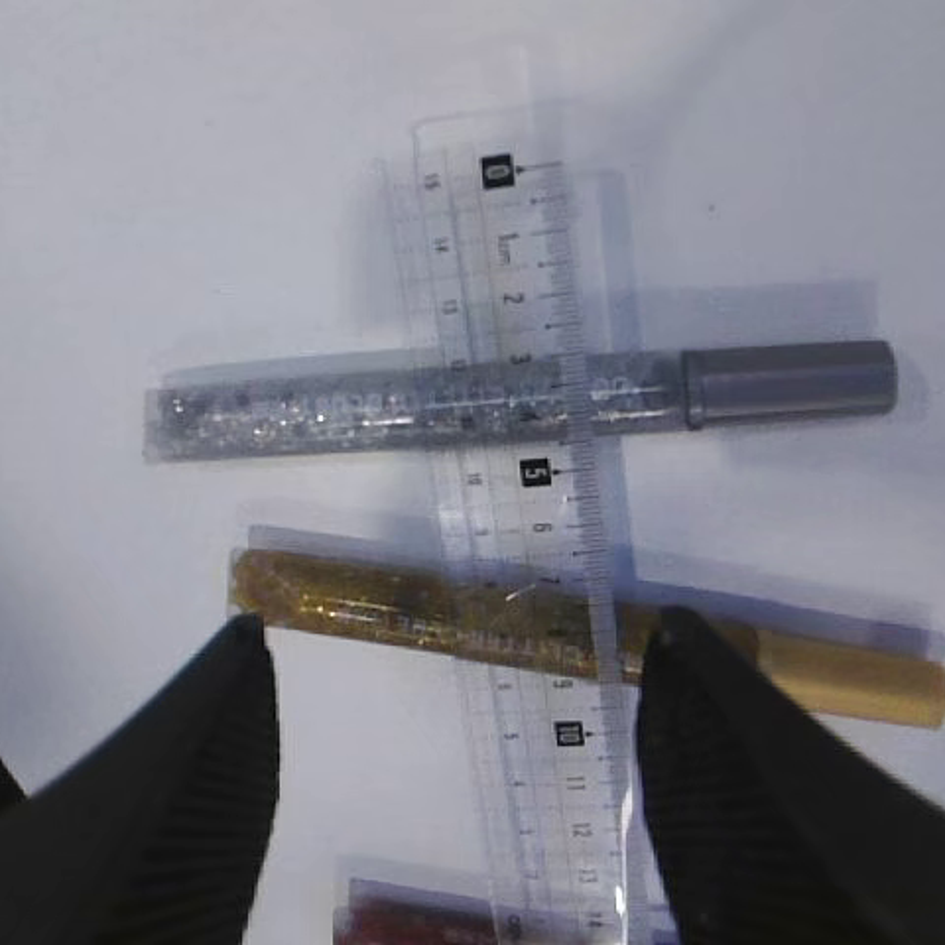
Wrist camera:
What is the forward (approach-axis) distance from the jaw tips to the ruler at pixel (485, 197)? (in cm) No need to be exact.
7 centimeters

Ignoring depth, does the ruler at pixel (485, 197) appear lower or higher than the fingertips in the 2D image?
higher

